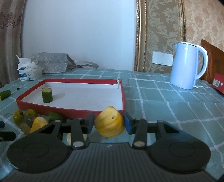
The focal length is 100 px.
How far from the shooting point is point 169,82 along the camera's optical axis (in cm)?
49.0

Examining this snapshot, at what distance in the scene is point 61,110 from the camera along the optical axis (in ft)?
0.689

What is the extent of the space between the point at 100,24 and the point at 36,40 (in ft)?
2.303

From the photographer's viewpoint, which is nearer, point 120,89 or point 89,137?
point 89,137

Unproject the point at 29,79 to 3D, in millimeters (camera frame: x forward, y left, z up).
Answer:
(466, 447, 55)

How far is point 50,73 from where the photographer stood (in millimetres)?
596

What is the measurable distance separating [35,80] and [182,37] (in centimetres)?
104.4

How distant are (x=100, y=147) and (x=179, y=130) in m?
0.061

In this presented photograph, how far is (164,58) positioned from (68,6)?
93.0 centimetres

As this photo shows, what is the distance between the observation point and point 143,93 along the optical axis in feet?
1.207

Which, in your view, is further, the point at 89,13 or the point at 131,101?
the point at 89,13

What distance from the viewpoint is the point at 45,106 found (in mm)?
210

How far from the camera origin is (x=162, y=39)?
62.9cm

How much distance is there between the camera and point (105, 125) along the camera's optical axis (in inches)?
4.81

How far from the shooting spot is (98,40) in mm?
777

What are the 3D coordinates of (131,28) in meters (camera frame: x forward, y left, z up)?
(0.708, -0.179, 0.474)

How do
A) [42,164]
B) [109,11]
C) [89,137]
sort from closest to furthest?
[42,164] < [89,137] < [109,11]
